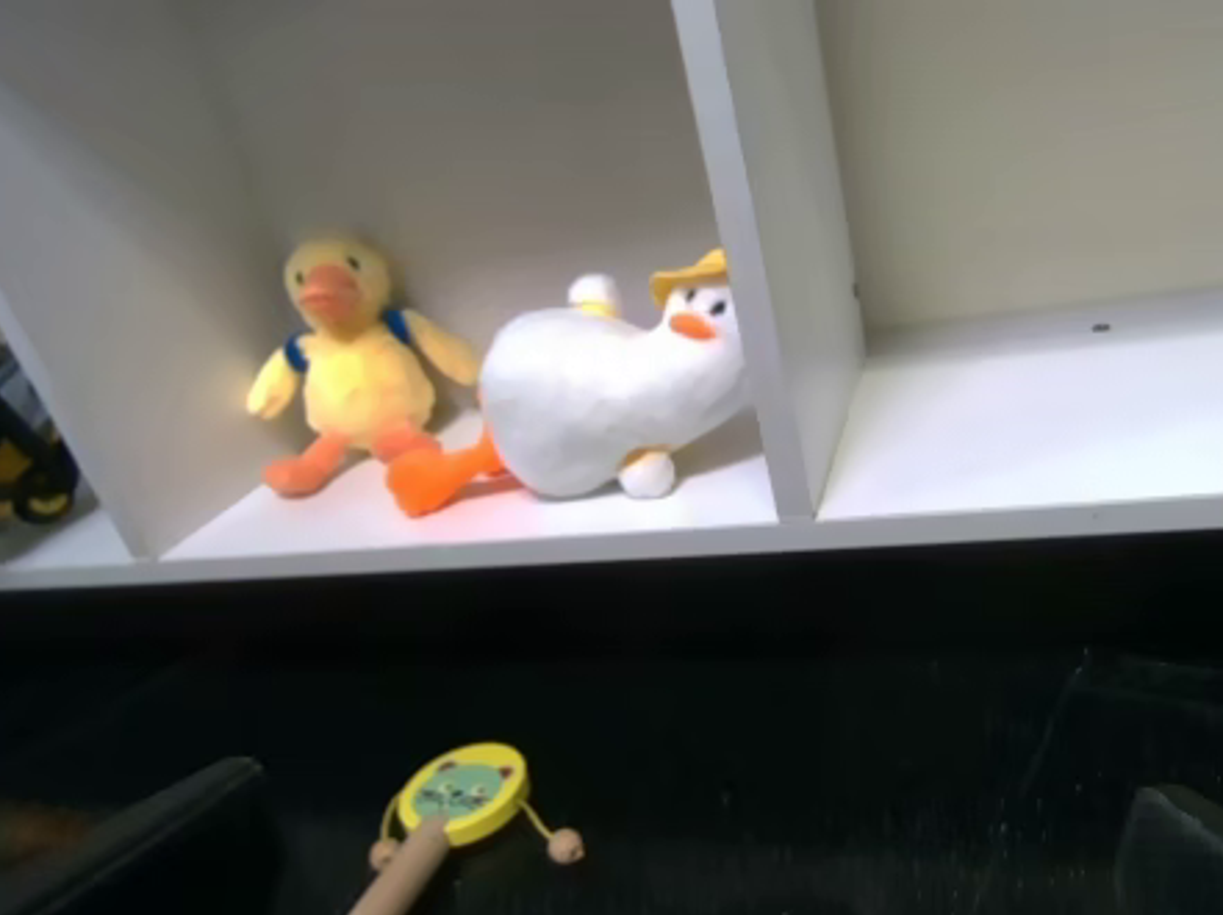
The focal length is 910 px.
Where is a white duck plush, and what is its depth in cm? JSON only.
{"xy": [592, 389], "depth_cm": 34.3}
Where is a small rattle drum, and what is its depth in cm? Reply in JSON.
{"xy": [453, 813], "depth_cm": 33.6}
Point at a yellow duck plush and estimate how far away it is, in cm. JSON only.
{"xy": [339, 361], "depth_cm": 44.8}
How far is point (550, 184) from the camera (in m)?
0.456
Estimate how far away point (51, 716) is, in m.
0.488
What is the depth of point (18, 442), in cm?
45.8
